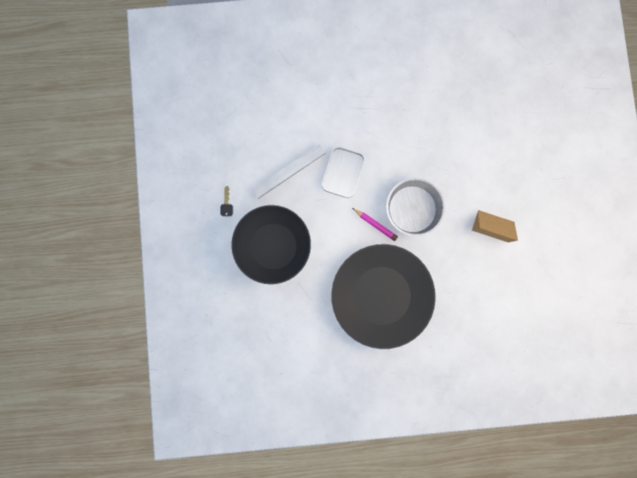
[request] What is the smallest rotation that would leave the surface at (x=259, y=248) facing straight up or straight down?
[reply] 0 degrees
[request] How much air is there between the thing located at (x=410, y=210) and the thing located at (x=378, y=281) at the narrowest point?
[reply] 0.022 m
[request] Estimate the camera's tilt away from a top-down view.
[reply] 5 degrees
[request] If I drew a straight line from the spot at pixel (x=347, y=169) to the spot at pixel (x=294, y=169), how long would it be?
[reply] 0.087 m
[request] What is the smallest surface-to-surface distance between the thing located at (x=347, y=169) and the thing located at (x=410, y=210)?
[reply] 0.054 m
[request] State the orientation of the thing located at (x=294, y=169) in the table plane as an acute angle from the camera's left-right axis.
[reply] 34 degrees
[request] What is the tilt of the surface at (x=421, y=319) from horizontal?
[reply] 33 degrees
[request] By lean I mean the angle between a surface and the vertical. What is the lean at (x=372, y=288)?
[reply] 90 degrees
